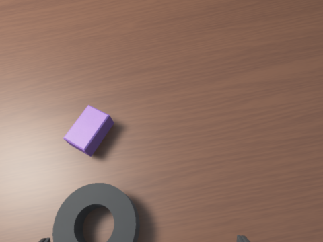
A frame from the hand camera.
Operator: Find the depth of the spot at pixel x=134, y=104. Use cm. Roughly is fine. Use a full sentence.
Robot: The distance from the camera to the spot at pixel x=134, y=104 comes out to 26 cm.
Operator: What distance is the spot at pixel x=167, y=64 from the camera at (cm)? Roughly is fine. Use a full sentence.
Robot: From where the picture was taken, the spot at pixel x=167, y=64 is about 28 cm away.
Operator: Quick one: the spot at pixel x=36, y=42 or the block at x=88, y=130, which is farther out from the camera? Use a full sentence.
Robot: Seen from the camera, of the block at x=88, y=130 and the spot at pixel x=36, y=42 the further one is the spot at pixel x=36, y=42.
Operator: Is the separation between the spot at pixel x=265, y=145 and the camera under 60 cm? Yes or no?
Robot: Yes.
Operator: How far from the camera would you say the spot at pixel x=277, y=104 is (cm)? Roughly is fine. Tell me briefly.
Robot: The depth of the spot at pixel x=277, y=104 is 25 cm.
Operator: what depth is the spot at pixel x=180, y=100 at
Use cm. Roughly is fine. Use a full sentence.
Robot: From where the picture was taken, the spot at pixel x=180, y=100 is about 26 cm away.
